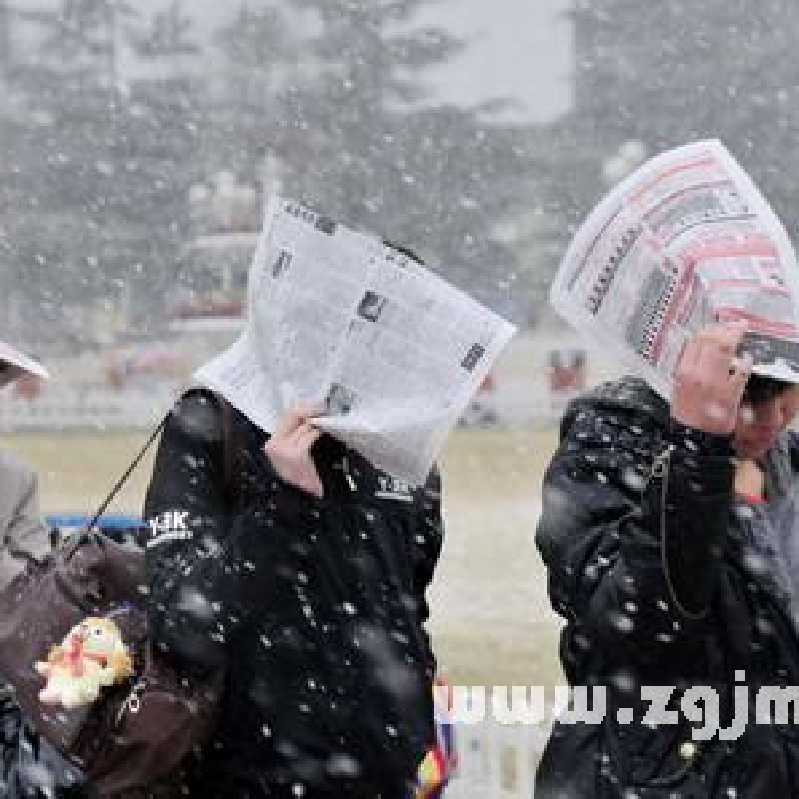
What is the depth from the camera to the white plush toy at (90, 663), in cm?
734.4
